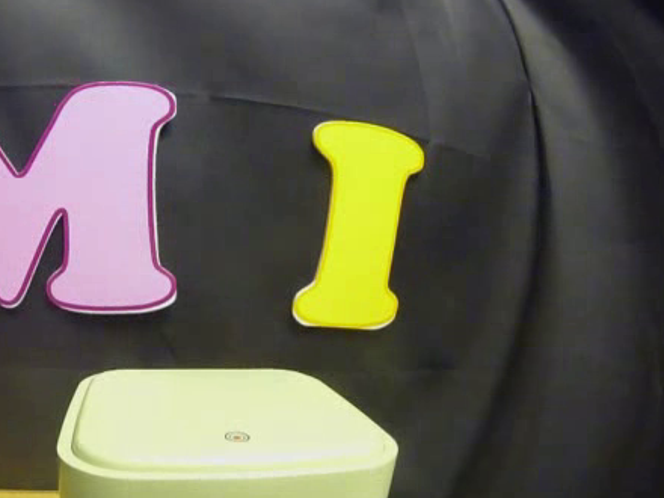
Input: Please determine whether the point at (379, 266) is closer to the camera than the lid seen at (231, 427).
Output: No.
